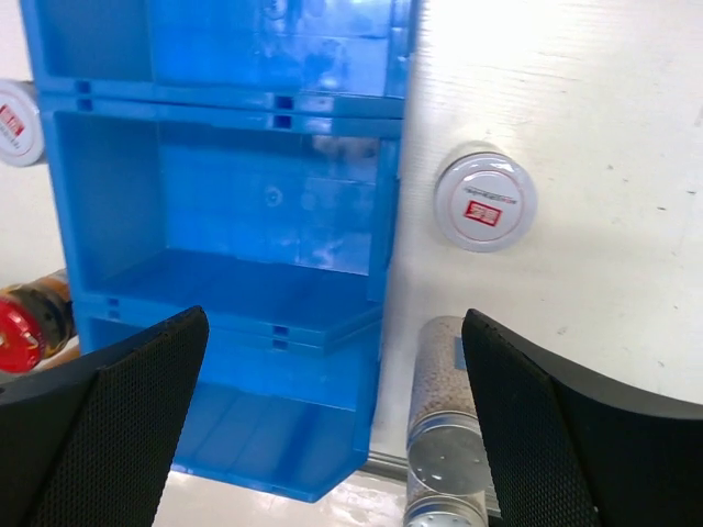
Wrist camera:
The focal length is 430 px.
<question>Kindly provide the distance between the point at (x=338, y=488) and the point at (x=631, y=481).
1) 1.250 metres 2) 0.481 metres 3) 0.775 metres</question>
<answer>2</answer>
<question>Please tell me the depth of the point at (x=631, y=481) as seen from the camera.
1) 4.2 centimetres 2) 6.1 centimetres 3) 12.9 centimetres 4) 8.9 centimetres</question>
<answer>2</answer>
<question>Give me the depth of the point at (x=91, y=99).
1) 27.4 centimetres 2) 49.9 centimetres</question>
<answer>1</answer>
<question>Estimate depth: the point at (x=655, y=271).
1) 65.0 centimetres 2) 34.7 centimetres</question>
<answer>2</answer>
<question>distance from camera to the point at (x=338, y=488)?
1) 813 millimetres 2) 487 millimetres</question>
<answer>2</answer>
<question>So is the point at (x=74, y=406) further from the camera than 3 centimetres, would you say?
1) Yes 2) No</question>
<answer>1</answer>
